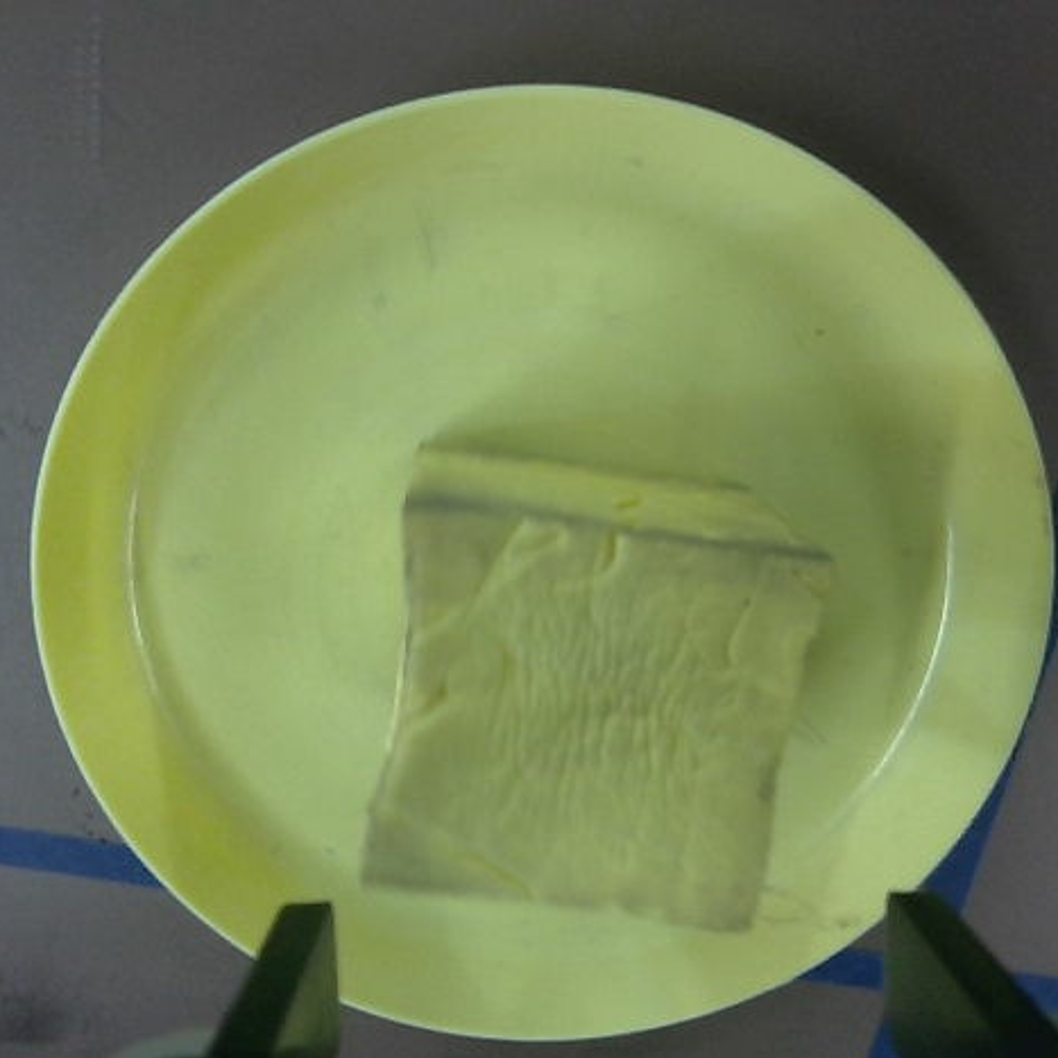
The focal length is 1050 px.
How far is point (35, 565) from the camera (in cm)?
18.7
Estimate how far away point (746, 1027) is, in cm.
24.4
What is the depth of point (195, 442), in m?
0.197
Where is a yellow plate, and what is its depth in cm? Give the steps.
Position in the image: (608, 277)
Edge pixels: (35, 561), (1050, 561)
Apparent span = 1050 - 35 = 1015 px
True span: about 18.2 cm
Distance from the camera = focal length * true span / apparent span = 1050 * 18.2 / 1015 = 18.8 cm
